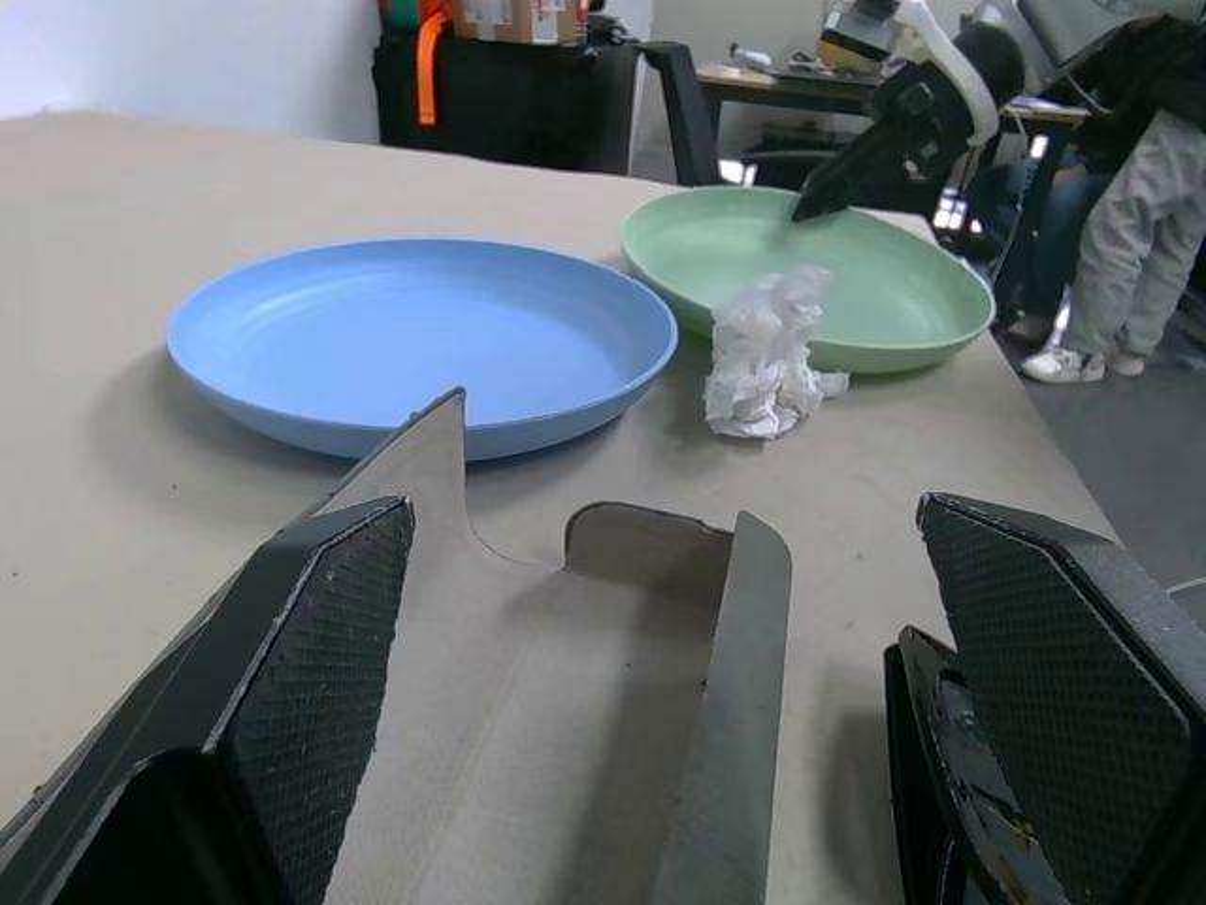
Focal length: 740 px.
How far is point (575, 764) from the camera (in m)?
0.159
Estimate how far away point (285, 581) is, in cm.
7.0
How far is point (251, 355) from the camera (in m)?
0.291
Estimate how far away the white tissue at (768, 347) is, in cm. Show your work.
Actual size ≈ 5.8 cm
Endpoints: (756, 283), (784, 433)
Apparent size = √((784 − 756)² + (433 − 283)²) = 153 px
Depth = focal length × actual size ÷ apparent size = 740 × 5.8 ÷ 153 = 28.1 cm
